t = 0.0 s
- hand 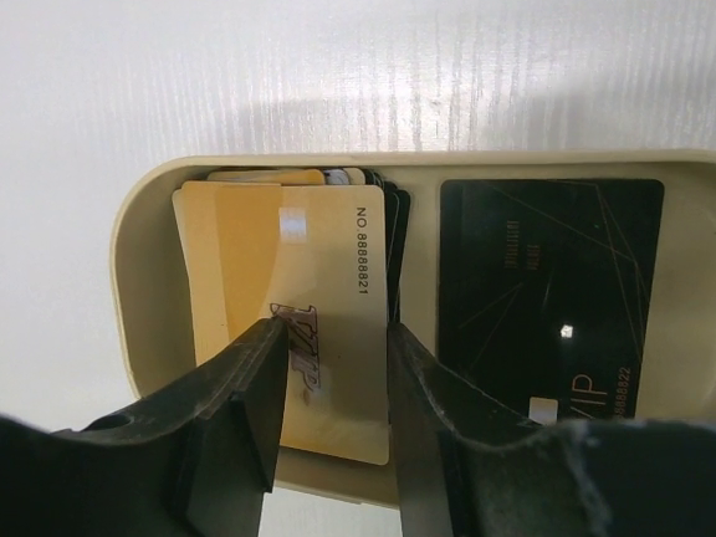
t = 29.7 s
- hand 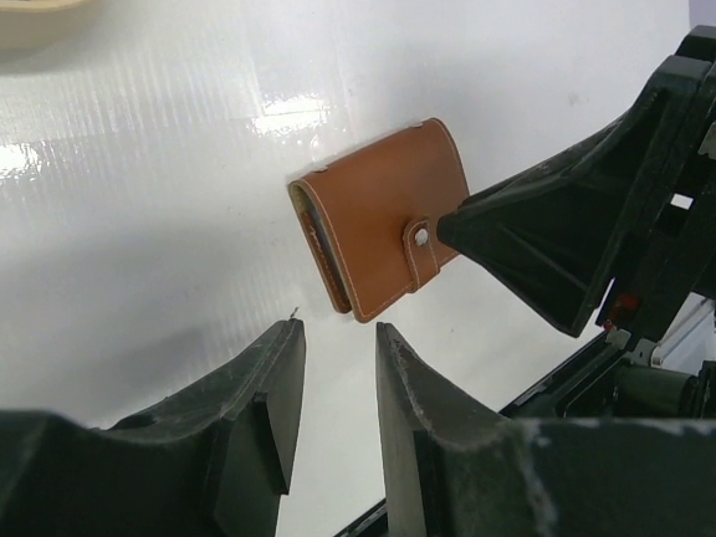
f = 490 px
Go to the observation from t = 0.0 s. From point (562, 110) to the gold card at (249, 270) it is 0.105 m.
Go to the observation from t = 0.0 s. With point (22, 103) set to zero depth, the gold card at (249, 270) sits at -0.059 m.
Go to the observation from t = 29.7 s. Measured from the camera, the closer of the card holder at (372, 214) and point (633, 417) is the card holder at (372, 214).
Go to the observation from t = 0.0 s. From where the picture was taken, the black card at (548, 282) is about 0.148 m away.
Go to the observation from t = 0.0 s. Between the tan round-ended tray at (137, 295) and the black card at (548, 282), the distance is 0.130 m.
